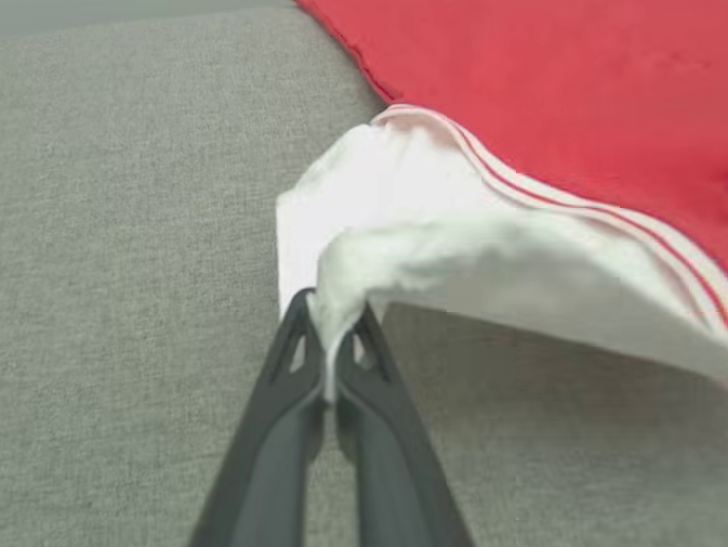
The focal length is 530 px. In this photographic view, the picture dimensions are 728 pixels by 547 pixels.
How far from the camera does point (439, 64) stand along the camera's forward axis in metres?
0.276

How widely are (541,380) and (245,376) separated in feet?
0.310

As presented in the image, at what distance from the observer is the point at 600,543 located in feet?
0.489

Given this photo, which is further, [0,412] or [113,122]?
[113,122]

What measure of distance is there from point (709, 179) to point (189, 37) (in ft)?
0.910

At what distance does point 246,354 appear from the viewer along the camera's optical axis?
171 millimetres

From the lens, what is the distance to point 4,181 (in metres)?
0.215

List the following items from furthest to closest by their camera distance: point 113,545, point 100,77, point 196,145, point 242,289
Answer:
point 100,77
point 196,145
point 242,289
point 113,545

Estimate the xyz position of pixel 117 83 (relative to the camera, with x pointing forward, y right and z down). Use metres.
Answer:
(0.264, -0.130, -0.100)

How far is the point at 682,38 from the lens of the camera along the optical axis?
0.301 m

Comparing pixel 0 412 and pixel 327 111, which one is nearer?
pixel 0 412

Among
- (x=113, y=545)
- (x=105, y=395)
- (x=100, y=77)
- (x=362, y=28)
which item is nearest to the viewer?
(x=113, y=545)

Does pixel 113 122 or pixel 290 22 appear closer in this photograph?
pixel 113 122

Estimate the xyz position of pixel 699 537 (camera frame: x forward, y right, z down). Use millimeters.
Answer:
(152, 92, 73)

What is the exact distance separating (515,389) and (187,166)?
15.8 centimetres

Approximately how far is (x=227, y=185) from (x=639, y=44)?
235 mm

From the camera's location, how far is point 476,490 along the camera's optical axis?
0.503ft

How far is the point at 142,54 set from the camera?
290 mm

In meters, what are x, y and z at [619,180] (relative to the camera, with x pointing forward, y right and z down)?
(0.224, 0.103, -0.038)

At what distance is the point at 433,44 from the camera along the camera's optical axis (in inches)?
11.42

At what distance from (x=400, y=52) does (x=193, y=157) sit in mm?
129

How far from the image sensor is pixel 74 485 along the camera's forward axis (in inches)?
5.65

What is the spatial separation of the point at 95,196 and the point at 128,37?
154mm
